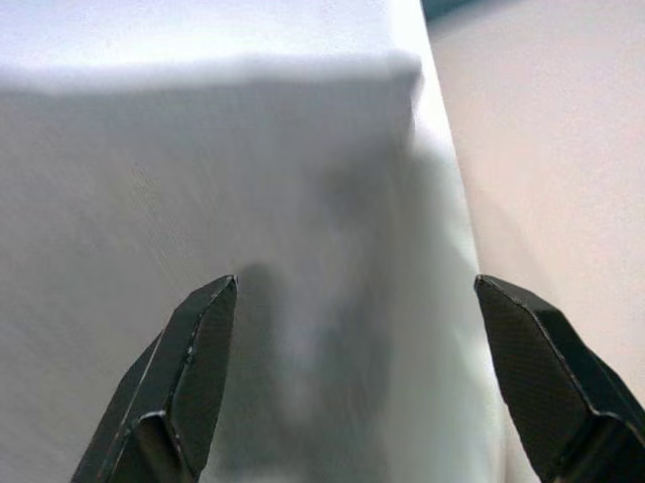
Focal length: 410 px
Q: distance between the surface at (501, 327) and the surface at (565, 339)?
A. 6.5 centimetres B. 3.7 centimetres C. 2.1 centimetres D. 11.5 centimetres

C

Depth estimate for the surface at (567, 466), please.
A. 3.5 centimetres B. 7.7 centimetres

B

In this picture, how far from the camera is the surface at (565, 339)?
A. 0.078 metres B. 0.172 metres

A

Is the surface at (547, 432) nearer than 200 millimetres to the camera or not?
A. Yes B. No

A

